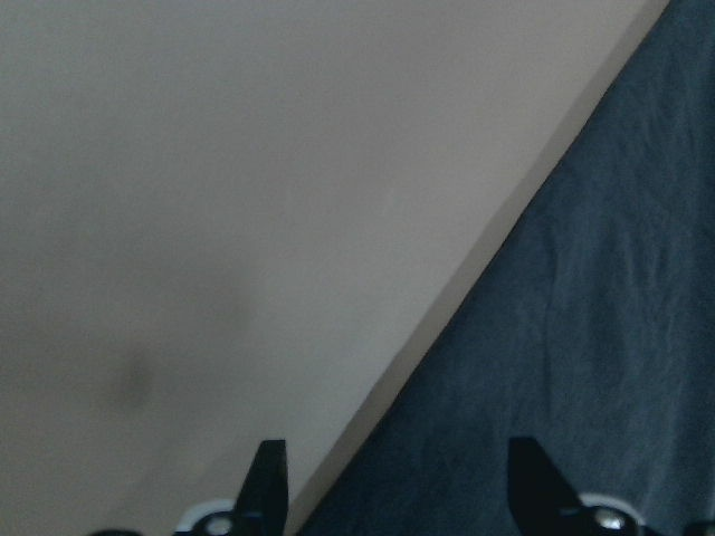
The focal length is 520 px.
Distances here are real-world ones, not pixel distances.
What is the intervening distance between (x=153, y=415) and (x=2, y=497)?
0.05 m

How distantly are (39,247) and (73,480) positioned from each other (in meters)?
0.09

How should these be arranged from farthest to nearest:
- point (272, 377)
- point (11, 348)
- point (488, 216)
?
point (488, 216)
point (272, 377)
point (11, 348)

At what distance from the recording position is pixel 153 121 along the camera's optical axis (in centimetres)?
21.1

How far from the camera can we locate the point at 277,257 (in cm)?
23.1

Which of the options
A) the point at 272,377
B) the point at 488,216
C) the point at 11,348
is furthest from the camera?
the point at 488,216

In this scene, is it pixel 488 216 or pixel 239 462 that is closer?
pixel 239 462

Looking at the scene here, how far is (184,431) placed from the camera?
207 millimetres

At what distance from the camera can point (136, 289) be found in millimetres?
203

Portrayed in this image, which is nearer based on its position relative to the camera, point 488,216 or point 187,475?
point 187,475

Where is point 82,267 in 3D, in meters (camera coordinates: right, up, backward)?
(-0.103, 0.001, -0.194)

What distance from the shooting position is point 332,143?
0.24 metres

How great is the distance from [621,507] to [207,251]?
0.558 feet

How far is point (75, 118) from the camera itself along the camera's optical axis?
198mm

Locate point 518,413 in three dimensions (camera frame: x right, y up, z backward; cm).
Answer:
(8.7, -7.8, -28.0)

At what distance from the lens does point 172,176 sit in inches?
8.37

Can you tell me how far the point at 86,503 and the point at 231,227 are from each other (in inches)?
4.64

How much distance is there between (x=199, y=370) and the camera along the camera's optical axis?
21.2cm

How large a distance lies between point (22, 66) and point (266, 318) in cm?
13.3

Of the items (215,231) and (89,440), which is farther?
(215,231)

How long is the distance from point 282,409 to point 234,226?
0.08 metres

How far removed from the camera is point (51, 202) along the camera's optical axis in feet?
0.63

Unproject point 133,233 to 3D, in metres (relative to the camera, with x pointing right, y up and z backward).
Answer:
(-0.088, 0.014, -0.204)
